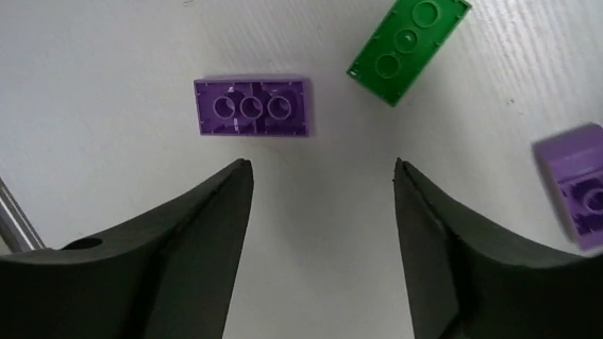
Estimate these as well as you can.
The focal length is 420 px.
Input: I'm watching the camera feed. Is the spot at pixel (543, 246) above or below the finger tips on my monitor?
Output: below
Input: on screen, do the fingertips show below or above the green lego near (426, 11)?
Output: below
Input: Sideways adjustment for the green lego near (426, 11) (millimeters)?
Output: right 49
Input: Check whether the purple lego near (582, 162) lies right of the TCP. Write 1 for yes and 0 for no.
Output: 1
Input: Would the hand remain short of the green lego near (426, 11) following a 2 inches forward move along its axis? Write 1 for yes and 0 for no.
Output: 1
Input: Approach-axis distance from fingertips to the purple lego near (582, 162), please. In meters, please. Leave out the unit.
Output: 0.032
